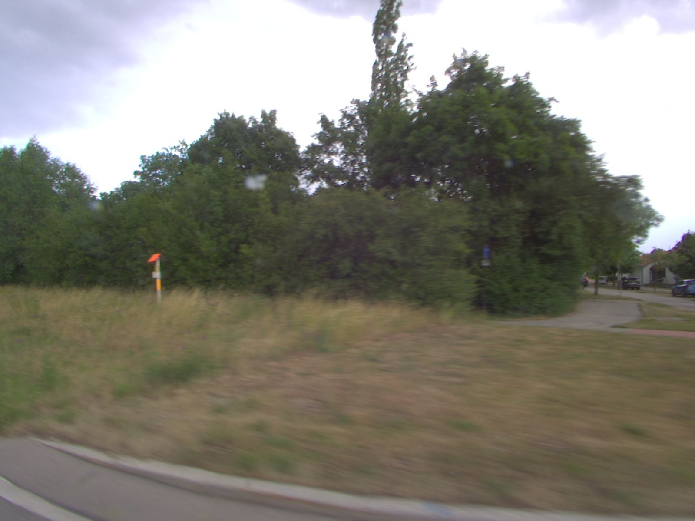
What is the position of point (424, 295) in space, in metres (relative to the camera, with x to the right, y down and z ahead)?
(2.41, 1.07, 13.21)

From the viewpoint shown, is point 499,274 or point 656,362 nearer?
point 656,362

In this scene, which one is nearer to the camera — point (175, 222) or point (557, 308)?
point (557, 308)

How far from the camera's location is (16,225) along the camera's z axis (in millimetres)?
31623

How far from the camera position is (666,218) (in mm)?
27503

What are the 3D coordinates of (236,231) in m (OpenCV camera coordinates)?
(-4.64, -1.16, 18.12)

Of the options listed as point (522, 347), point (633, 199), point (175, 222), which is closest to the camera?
point (522, 347)

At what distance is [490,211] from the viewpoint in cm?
1749

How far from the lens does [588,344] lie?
331 inches

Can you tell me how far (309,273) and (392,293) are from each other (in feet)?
11.4

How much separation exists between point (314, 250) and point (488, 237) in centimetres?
966

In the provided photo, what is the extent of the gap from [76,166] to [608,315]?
3707 centimetres

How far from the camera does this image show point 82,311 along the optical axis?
12.8 metres

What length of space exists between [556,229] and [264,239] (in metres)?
11.9

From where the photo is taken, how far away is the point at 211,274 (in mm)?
18299

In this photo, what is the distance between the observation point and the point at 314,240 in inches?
586

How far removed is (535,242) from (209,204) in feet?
51.2

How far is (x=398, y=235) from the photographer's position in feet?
45.2

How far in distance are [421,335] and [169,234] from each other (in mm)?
12900

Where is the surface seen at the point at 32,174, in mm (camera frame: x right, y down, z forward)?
(-20831, -5451, 28972)

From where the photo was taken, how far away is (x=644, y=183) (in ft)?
53.3

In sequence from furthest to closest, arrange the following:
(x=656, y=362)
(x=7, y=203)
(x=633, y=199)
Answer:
1. (x=7, y=203)
2. (x=633, y=199)
3. (x=656, y=362)

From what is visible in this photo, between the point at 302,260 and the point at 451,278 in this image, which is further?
the point at 302,260
